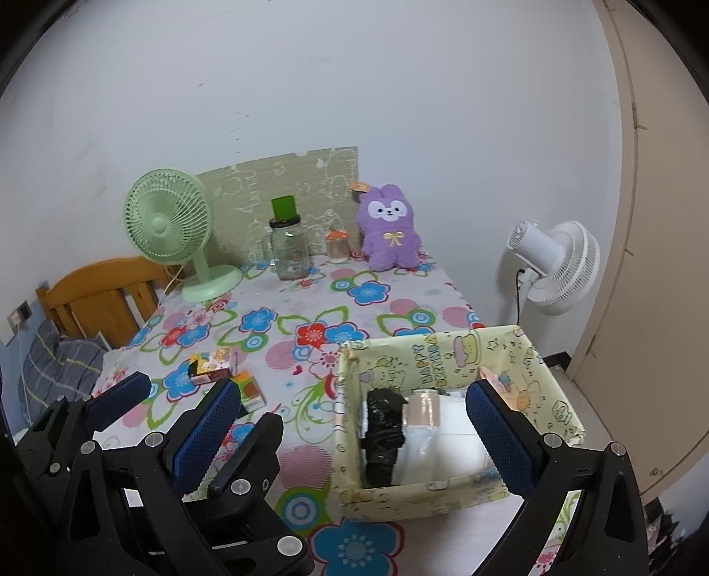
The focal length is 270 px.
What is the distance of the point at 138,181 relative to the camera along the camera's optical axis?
382 millimetres

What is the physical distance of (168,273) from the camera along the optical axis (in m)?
0.677

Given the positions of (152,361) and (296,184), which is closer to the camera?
(152,361)

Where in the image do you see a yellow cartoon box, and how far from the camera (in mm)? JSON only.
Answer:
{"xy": [399, 496], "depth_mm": 134}

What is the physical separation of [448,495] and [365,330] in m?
0.313

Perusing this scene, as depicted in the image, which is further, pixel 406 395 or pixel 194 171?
pixel 194 171

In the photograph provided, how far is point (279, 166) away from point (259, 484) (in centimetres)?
69.1

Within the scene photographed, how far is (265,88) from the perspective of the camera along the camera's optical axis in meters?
0.493

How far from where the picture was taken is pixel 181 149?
1.779 ft

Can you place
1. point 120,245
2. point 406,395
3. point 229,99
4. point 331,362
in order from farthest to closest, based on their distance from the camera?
point 120,245 → point 229,99 → point 331,362 → point 406,395

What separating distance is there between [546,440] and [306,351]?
0.371 metres

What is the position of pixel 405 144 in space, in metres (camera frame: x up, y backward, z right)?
(0.406, -0.604, 0.136)

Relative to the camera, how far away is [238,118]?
20.75 inches

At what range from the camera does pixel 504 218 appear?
0.719 metres

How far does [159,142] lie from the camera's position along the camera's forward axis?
0.515m

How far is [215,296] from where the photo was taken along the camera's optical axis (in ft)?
1.927

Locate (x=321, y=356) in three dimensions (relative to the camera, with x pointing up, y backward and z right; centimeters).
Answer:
(-7.8, -39.7, -4.6)

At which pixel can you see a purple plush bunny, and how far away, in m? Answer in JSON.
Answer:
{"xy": [392, 235], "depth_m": 0.592}

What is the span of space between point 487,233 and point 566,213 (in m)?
0.361

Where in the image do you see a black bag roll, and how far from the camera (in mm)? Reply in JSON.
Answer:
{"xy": [383, 430], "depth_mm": 241}
